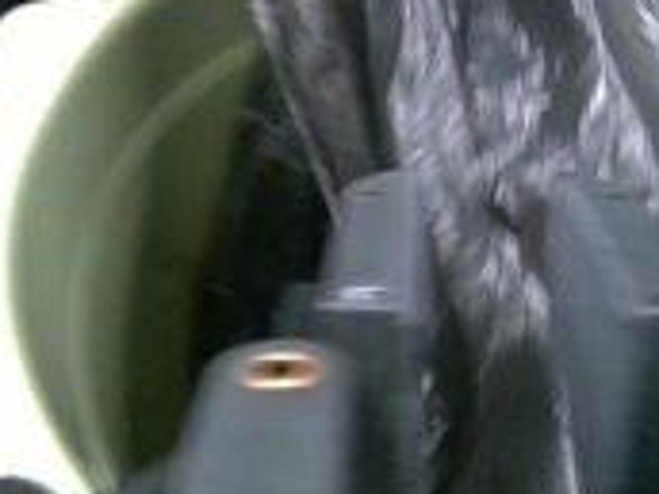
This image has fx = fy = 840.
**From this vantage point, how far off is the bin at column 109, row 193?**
19.4 cm

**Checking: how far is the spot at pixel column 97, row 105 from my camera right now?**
18.4 cm

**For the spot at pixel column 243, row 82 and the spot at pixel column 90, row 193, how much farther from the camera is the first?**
4.2 cm

